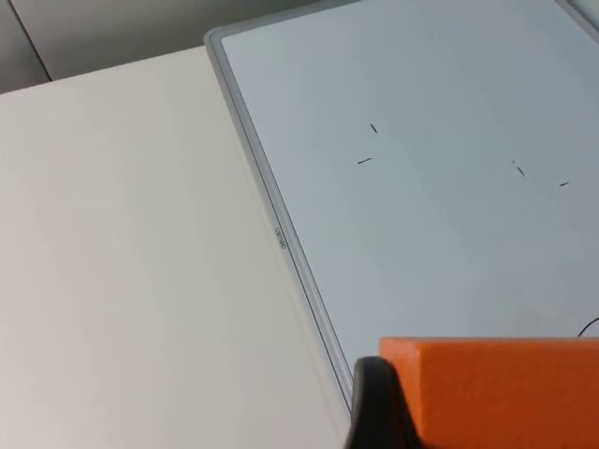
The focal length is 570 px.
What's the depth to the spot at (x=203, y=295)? 463 mm.
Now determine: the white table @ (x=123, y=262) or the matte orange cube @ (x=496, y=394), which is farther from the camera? The white table.
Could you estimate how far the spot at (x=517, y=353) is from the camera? 91 mm.
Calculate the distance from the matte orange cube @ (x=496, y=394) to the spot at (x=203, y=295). 390 mm.
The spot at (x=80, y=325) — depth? 455 mm.
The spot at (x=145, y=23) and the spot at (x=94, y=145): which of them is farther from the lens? The spot at (x=145, y=23).
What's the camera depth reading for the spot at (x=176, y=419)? 407 mm.
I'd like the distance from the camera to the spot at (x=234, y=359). 430 mm.
